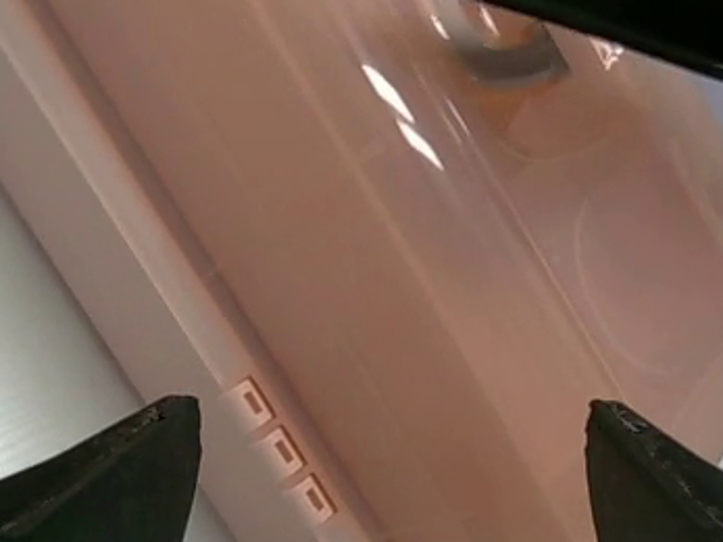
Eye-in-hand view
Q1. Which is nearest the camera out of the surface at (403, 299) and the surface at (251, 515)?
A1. the surface at (403, 299)

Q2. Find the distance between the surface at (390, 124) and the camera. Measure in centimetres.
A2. 23.0 cm

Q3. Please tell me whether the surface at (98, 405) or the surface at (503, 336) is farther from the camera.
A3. the surface at (98, 405)

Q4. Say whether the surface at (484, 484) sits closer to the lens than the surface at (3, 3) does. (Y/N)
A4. Y

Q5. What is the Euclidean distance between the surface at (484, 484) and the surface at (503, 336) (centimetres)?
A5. 4.6 cm

